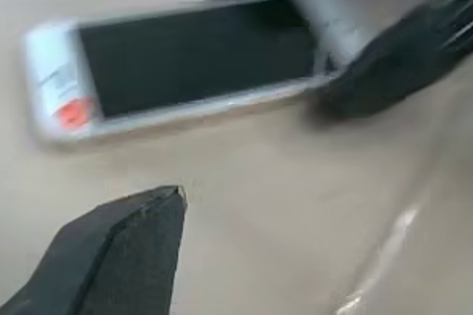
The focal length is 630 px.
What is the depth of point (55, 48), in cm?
20.5
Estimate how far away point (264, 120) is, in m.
0.20
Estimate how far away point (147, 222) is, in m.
0.09
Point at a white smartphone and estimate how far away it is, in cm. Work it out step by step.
Location: (111, 76)
Endpoints: (28, 87), (369, 33)
Apparent span = √((369 - 28)² + (87 - 33)²) = 345 px
Actual span ≈ 11.9 cm
Distance = focal length · actual span / apparent span = 630 · 11.9 / 345 = 21.7 cm
